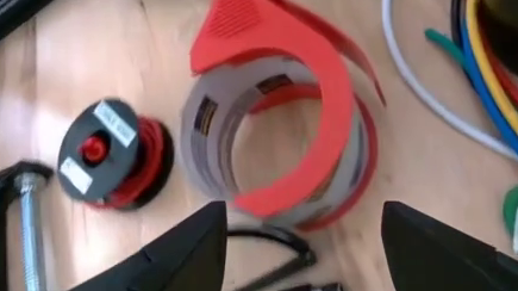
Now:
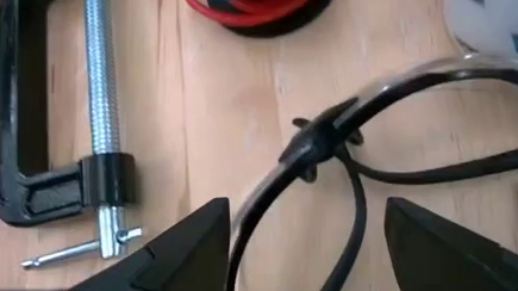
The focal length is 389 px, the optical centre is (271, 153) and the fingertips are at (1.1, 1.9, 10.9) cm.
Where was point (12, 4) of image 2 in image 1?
out of view
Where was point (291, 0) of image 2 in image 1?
[136, 186]
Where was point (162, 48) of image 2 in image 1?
[75, 226]
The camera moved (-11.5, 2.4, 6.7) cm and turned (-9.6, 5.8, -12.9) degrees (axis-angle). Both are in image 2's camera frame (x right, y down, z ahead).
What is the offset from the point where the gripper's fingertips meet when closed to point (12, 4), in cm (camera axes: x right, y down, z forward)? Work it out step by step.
Same point in image 1: out of view, so can't triangulate
Depth ~ 20.3 cm
Right of the camera ~ -13.7 cm
Down from the camera ~ -7.9 cm
Offset = (right, down, depth) - fingertips = (-13.7, -7.9, 20.3) - (1.1, 1.9, 10.9) = (-14.8, -9.8, 9.4) cm
Between the fingers? no
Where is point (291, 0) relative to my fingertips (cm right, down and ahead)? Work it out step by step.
Same point in image 1: (136, 186)
Lens distortion: small
With the camera's turn undone = (136, 186) rotated by (9.6, -5.8, 12.9) degrees = (93, 84)
Parallax in x = 93 - 291 = -198 px
Pixels from centre = 93 - 271 = -178 px
Depth = (focal length * move right - pixels from centre * move ahead) / parallax = (389 * (-11.5) - (-178) * 6.7) / (-198) = (-4473.5 - (-1192.6)) / (-198) = -3280.9 / (-198) = 16.6 cm
Right of the camera = (x - centre x) * depth / focal length = (291 - 271) * 16.6 / 389 = 0.9 cm
Down from the camera = (y - centre y) * depth / focal length = (0 - 153) * 16.6 / 389 = -6.5 cm
Offset = (right, down, depth) - fingertips = (0.9, -6.5, 16.6) - (1.1, 1.9, 10.9) = (-0.2, -8.4, 5.7) cm
Between the fingers? no
